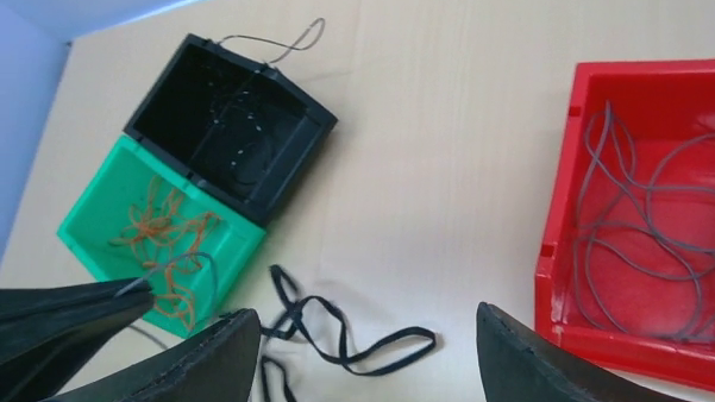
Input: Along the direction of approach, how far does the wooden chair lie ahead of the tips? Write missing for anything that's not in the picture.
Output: missing
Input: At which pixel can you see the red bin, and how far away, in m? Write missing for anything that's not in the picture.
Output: [559, 277], 0.287m
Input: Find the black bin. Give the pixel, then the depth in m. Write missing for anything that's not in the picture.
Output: [299, 146], 0.419m
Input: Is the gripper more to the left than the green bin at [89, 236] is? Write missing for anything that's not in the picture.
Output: No
